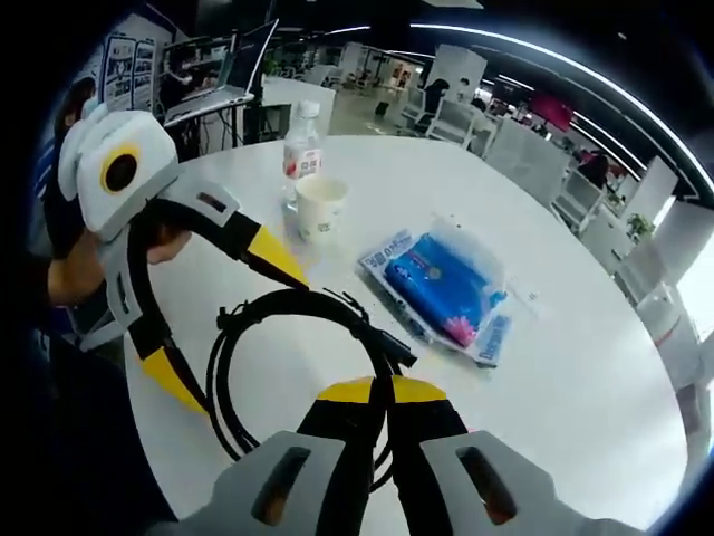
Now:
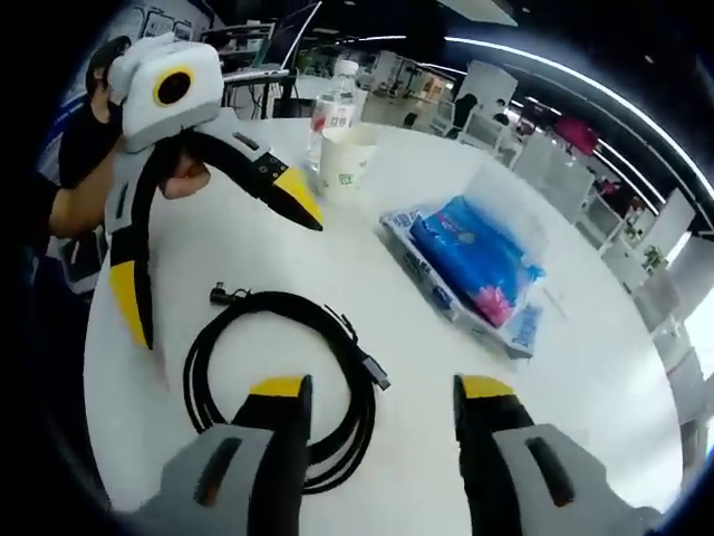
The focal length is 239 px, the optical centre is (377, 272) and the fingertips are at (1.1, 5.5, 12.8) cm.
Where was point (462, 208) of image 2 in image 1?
[429, 245]
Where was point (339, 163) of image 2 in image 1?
[315, 215]
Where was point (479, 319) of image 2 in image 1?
[449, 343]
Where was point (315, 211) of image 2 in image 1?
[296, 272]
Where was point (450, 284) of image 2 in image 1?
[423, 315]
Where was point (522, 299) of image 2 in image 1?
[486, 322]
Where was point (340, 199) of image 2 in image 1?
[321, 243]
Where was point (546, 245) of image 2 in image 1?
[505, 270]
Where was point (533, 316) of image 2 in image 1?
[501, 327]
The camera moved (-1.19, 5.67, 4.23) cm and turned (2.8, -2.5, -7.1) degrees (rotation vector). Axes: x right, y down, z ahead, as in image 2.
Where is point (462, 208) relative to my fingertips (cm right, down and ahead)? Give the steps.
Same point in image 1: (429, 245)
Lens distortion: too large to triangulate
Estimated depth ≈ 23.4 cm
Right of the camera ≈ 9.0 cm
Down from the camera ≈ -6.8 cm
From the fingertips = (right, down, depth) − fingertips = (9.0, -6.8, 23.4) − (1.1, 5.5, 12.8) = (7.9, -12.3, 10.6) cm
Between the fingers? no
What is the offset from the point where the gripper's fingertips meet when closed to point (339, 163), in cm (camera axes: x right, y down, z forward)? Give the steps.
Same point in image 1: (315, 215)
Lens distortion: too large to triangulate
Estimated depth ≈ 24.8 cm
Right of the camera ≈ -4.3 cm
Down from the camera ≈ -12.4 cm
From the fingertips = (right, down, depth) − fingertips = (-4.3, -12.4, 24.8) − (1.1, 5.5, 12.8) = (-5.4, -17.9, 12.0) cm
Between the fingers? no
